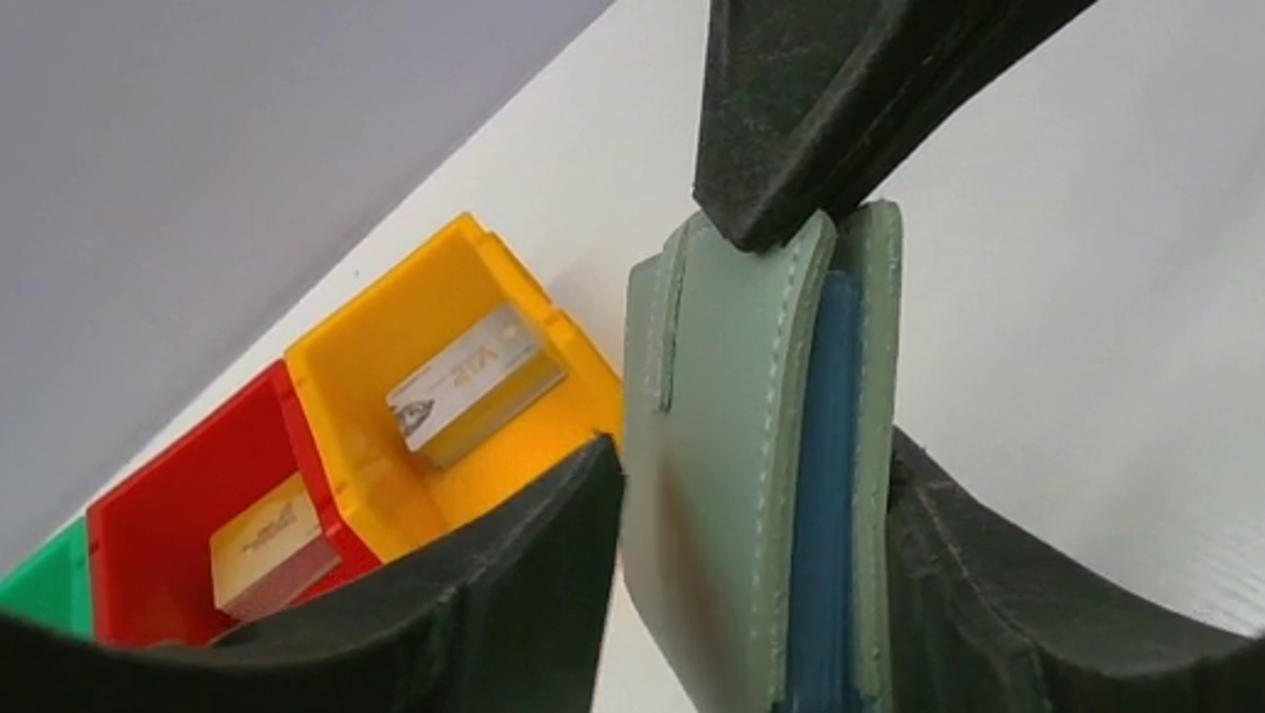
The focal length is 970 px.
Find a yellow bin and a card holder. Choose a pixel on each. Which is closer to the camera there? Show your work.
Yellow bin: at (426, 303), depth ≈ 51.3 cm
Card holder: at (757, 355), depth ≈ 11.4 cm
Comparison: 11.4 < 51.3
Closer to the camera: card holder
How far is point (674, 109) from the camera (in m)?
0.636
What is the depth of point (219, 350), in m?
0.662
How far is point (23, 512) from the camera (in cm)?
61.4
